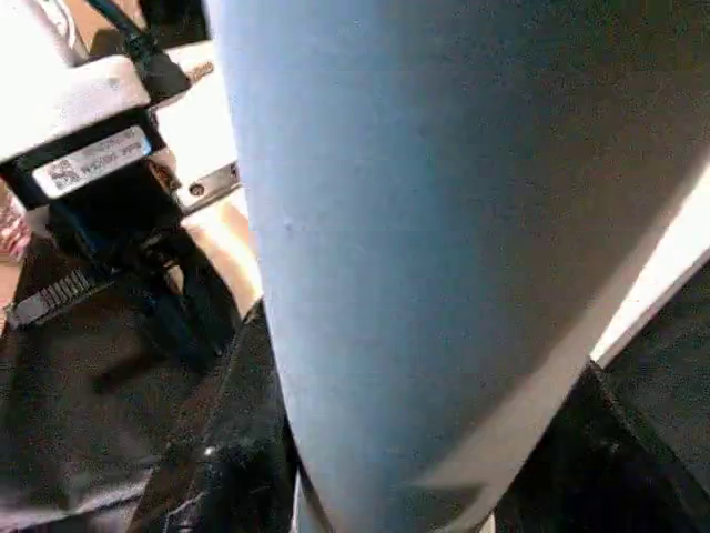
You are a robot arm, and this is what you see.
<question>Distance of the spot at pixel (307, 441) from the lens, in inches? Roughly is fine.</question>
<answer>The depth is 3 in.</answer>
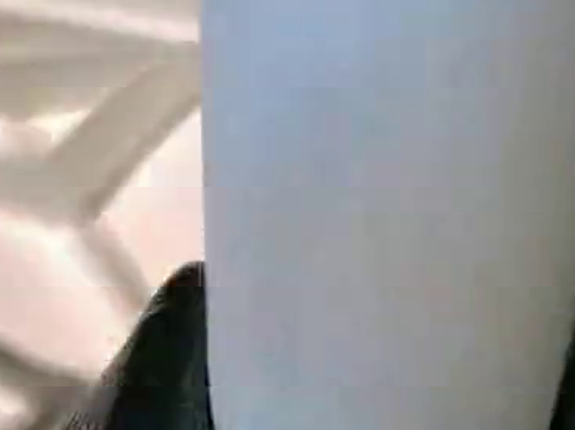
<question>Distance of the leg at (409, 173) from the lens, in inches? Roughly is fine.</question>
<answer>The depth is 2 in.</answer>
